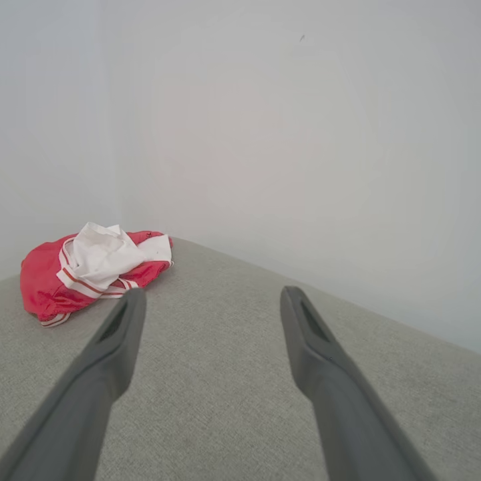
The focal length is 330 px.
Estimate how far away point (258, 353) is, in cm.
33.4
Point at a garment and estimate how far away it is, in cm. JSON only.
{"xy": [104, 261], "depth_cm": 42.4}
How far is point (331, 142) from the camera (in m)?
0.515
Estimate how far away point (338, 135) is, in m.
0.505
